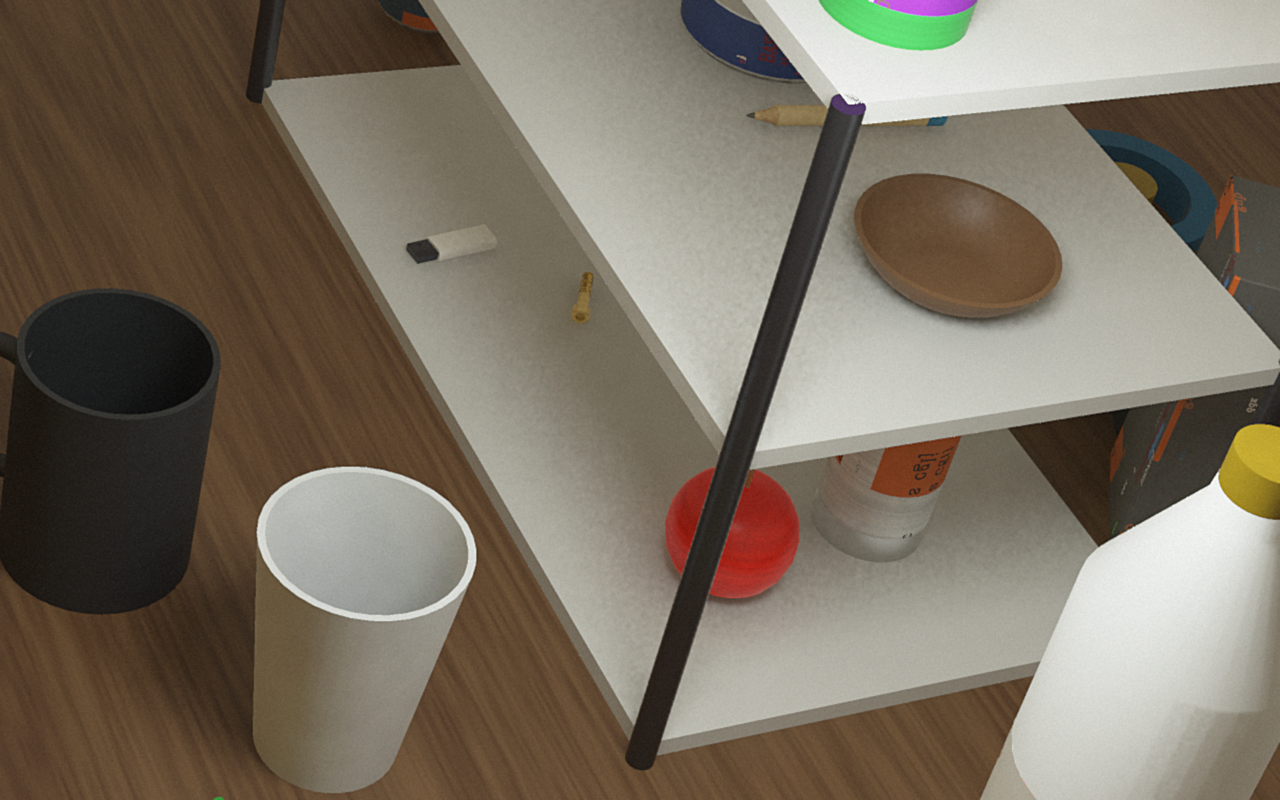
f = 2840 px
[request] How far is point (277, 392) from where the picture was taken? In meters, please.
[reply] The depth is 1.34 metres.
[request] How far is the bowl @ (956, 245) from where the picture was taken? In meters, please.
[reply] Estimated at 1.23 metres.
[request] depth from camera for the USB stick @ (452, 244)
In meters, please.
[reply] 1.43 metres from the camera.
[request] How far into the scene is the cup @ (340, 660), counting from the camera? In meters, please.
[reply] Approximately 1.09 metres.
